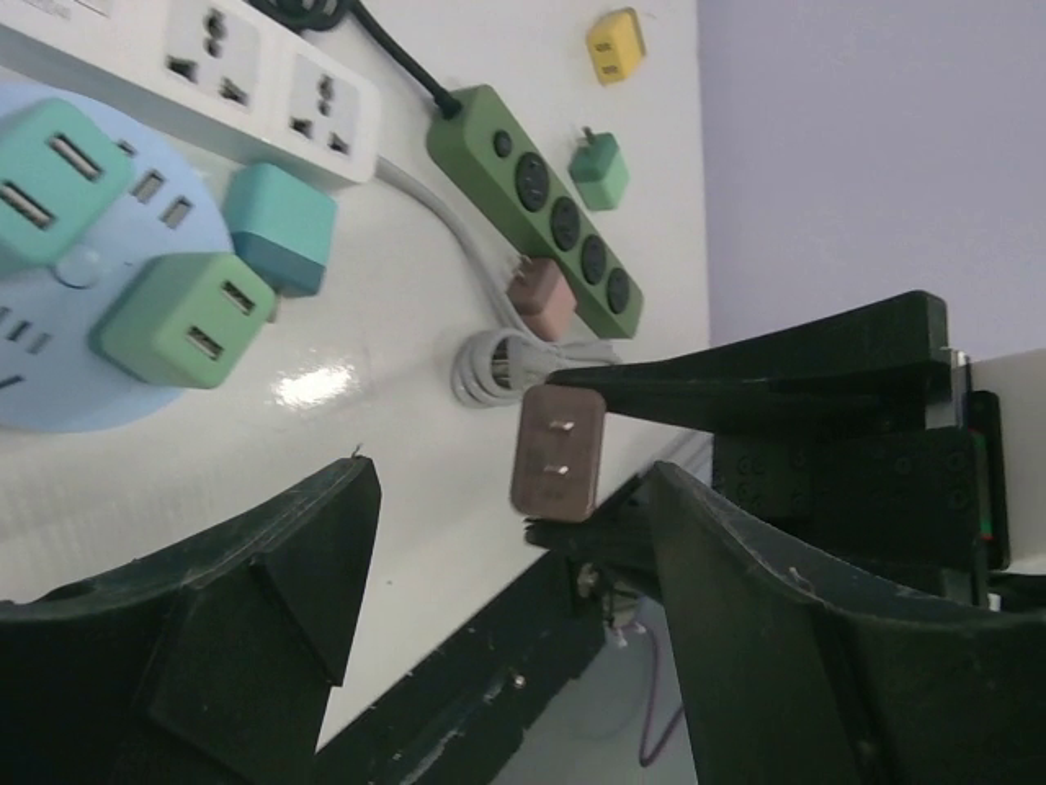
**Using screen coordinates where y increases downward, is the dy needed to move a cursor from the green power strip to the green USB charger plug at pixel (187, 319) positive or negative?**
Positive

**In a mirror-image copy of this picture, where would the teal charger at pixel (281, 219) be relative to the yellow plug at pixel (615, 41): left or right?**
Right

**If the items were listed from top to bottom as they appear in the image, would the green USB charger plug at pixel (187, 319) come after the green power strip?**
Yes

**Counting sideways only, which of the yellow plug at pixel (615, 41) or the green USB charger plug at pixel (187, 319) sits farther from the right side of the frame?**
The green USB charger plug

**To stack the teal charger on top of the green power strip, which way across the picture must the teal charger be moved, right or left?**
Right

**If the green USB charger plug at pixel (187, 319) and the green power strip were accidentally swapped, on which side of the green USB charger plug at pixel (187, 319) would the green power strip then be, left or right?**
Left

